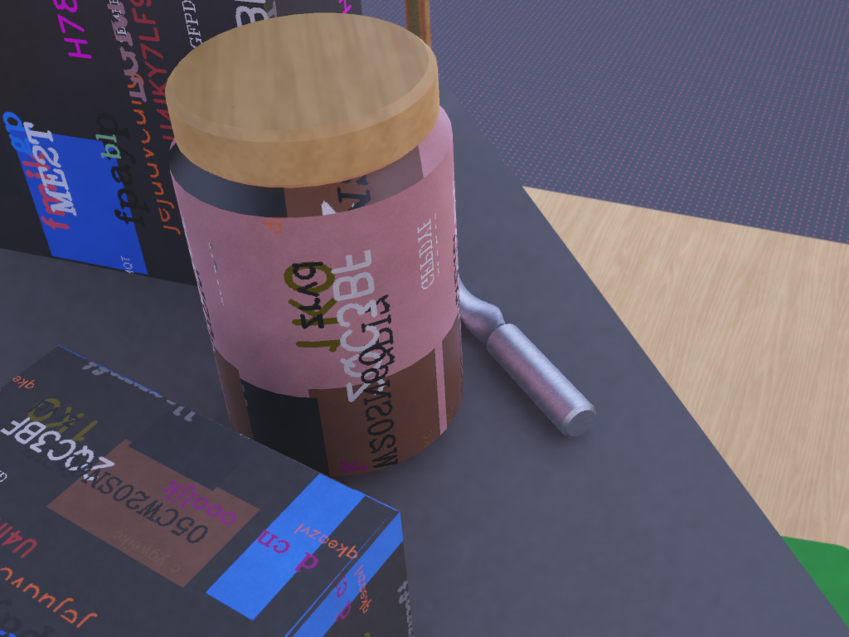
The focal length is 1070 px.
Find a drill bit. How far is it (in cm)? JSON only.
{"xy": [527, 366], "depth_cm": 32.3}
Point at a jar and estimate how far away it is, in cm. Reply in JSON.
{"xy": [322, 235], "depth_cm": 24.8}
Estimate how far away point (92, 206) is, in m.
0.374
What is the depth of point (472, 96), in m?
2.382
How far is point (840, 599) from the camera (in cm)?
60.8
